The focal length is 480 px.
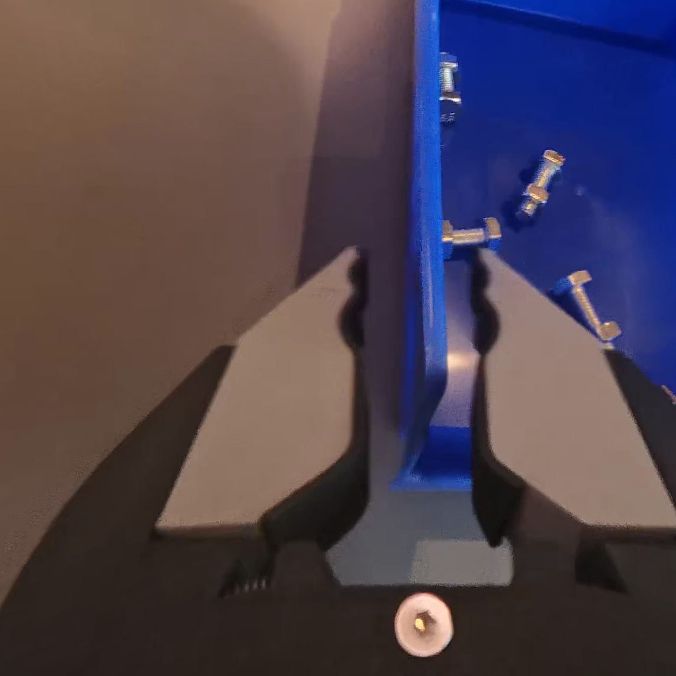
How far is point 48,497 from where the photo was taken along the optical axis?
173 millimetres

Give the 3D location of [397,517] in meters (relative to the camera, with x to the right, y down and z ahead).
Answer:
(0.024, 0.064, 0.178)

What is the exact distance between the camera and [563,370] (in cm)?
8.3

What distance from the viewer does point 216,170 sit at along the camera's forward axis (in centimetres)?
21.6

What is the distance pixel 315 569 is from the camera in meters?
0.06

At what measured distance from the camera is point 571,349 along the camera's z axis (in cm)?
8.8

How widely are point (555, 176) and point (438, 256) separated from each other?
0.17m

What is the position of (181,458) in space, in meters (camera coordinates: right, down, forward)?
(-0.022, 0.017, 0.079)

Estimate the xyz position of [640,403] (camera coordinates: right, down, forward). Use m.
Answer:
(0.052, 0.011, 0.075)

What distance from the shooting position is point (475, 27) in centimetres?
26.1

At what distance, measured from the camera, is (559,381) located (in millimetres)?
82

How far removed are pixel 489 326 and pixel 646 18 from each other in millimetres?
302

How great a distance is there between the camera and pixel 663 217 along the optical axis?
228 millimetres

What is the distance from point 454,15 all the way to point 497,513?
0.29m

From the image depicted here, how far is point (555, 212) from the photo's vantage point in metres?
0.23
